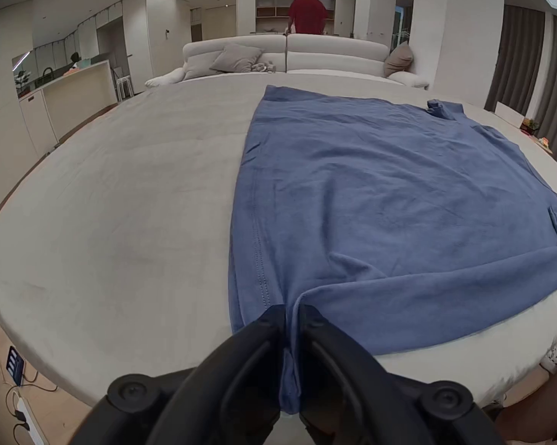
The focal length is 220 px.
[request] distance from the spot at pixel (164, 148) to the spot at pixel (192, 222)? Answer in inches.
[reply] 6.9 in
[request] Which of these two is further from the camera: the spot at pixel (330, 289), the spot at pixel (214, 59)?
[reply] the spot at pixel (214, 59)
[request] Would you say the spot at pixel (473, 145) sits under 20 in away from the camera? (yes/no)
[reply] yes
[request] The spot at pixel (413, 76): more than 33 in from the lens or not? (yes/no)
[reply] yes
[request] For this image, determine the depth of the spot at pixel (371, 208). Answer in inches.
[reply] 7.3 in
[request] Between the spot at pixel (164, 148) and the spot at pixel (192, 222), what's closest to the camera?
[reply] the spot at pixel (192, 222)
